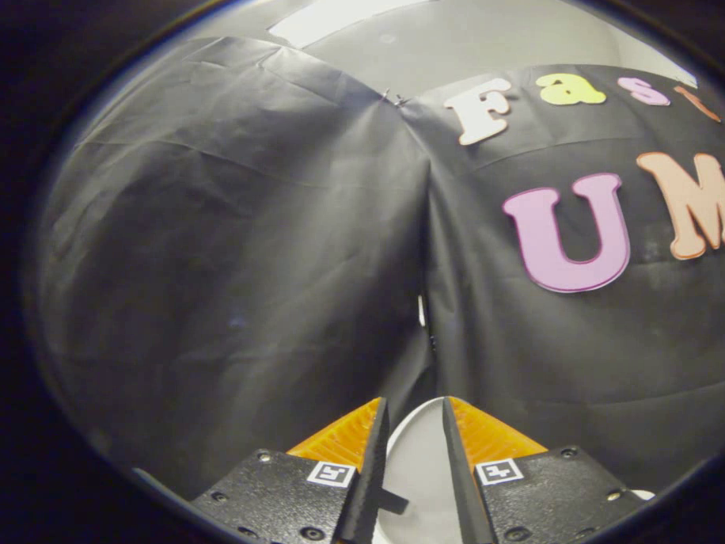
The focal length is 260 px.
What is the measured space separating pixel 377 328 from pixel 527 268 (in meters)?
0.41

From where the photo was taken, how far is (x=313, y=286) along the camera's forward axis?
0.44m

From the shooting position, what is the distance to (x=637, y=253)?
322mm

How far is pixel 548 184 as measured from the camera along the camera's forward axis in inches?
20.13

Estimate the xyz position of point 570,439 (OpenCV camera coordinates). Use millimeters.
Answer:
(510, 524, 347)

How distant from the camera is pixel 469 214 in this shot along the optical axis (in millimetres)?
687

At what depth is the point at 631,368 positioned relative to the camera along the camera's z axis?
0.949ft

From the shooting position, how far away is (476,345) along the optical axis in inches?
24.02

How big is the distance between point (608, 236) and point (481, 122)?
0.61m

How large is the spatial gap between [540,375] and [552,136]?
2.601 feet

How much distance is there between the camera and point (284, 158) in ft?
1.69

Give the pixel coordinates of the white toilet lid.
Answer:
[416,467]

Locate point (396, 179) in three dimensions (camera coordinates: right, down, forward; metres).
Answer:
(0.087, -0.309, 0.693)

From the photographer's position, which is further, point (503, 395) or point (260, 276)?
point (503, 395)

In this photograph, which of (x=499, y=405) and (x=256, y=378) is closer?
(x=256, y=378)

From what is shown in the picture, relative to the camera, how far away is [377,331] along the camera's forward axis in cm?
50.9

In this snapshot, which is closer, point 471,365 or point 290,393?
point 290,393

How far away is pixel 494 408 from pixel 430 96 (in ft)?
4.65
